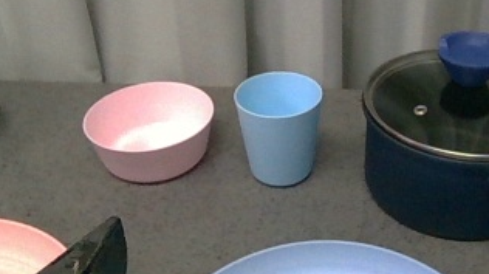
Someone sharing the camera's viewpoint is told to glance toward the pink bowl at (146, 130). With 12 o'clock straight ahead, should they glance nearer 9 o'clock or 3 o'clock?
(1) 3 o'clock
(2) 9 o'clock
(2)
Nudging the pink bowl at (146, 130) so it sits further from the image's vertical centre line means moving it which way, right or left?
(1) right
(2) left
(2)
